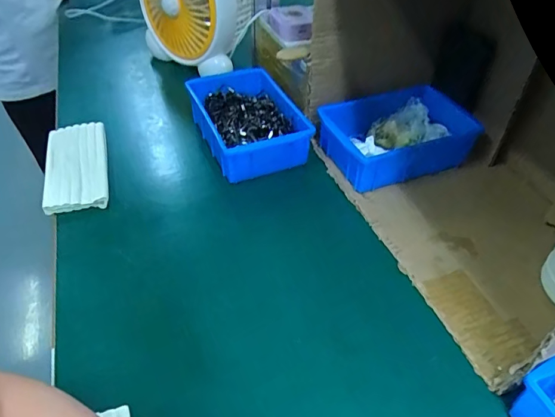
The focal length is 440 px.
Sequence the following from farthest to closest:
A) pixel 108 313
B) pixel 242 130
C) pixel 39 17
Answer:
pixel 39 17, pixel 242 130, pixel 108 313

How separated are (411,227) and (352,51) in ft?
0.842

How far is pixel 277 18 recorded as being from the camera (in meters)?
0.683

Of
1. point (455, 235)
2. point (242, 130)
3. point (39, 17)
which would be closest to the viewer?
point (455, 235)

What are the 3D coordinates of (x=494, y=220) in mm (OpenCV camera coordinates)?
(277, 16, 556)

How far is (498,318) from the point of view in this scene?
1.494 ft

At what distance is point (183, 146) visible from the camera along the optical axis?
0.683 m

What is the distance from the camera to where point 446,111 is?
0.671 m

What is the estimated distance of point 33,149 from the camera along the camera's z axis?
1573 mm

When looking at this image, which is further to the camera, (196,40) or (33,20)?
(33,20)

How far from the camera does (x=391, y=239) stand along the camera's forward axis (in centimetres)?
53.1

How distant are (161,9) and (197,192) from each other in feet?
1.216

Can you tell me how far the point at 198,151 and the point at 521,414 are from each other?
51.9cm

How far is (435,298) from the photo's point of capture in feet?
1.554

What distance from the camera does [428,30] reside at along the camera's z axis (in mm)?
609

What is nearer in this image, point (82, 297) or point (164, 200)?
point (82, 297)

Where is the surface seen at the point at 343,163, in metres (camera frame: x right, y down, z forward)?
(0.089, -0.060, 0.591)

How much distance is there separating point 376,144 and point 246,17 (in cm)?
34.1

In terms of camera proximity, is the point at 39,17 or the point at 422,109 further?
the point at 39,17

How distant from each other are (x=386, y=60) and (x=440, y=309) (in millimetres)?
355

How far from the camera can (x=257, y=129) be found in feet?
2.042

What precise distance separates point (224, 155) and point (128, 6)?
0.812 meters

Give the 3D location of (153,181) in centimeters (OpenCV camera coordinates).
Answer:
(-17.6, -3.9, 61.8)
